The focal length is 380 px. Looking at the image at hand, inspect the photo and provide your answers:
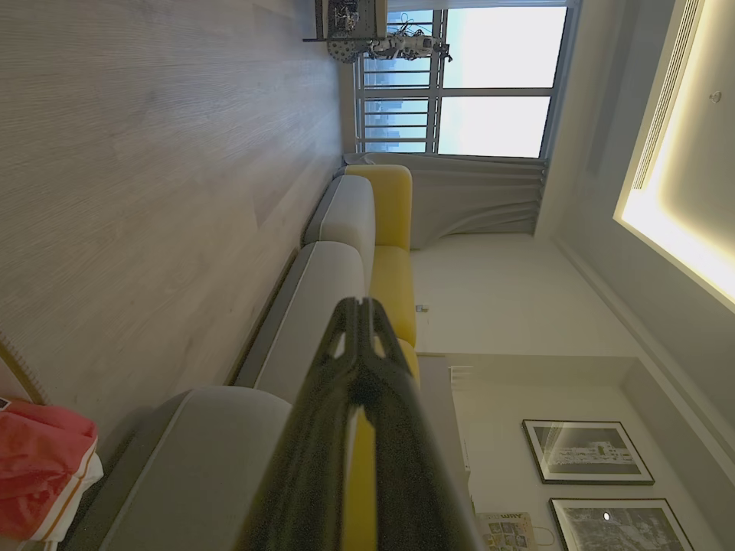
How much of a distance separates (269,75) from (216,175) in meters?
0.682

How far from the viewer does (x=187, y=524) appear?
51.7 centimetres

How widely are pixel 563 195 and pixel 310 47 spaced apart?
2.901 metres

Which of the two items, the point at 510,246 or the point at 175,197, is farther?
the point at 510,246

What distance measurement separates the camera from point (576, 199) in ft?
12.219

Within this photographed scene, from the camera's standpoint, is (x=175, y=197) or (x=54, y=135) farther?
(x=175, y=197)

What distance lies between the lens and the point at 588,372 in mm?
2604

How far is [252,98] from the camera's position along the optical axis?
1.310 meters

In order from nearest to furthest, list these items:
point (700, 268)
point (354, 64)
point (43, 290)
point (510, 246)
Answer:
1. point (43, 290)
2. point (700, 268)
3. point (354, 64)
4. point (510, 246)

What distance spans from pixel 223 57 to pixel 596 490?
8.819 ft

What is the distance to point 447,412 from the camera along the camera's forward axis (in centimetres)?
210.3

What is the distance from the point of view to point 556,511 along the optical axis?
6.421 feet

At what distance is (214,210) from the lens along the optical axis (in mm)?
1056

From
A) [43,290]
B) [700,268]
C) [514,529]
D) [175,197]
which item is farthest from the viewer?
[700,268]

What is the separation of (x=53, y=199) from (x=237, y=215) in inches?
26.99

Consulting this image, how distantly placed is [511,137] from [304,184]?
2.615 m

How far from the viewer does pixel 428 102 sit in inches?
143.27

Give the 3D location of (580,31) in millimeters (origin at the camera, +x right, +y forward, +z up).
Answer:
(1838, 3078, 2108)

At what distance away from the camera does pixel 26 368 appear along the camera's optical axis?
354mm

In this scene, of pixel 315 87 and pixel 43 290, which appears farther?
pixel 315 87

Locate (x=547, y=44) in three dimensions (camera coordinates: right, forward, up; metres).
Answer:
(1.668, 3.332, 2.151)

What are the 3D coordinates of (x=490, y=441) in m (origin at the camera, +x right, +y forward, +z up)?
(0.750, 2.308, -1.016)

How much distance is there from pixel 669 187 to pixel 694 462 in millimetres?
1989
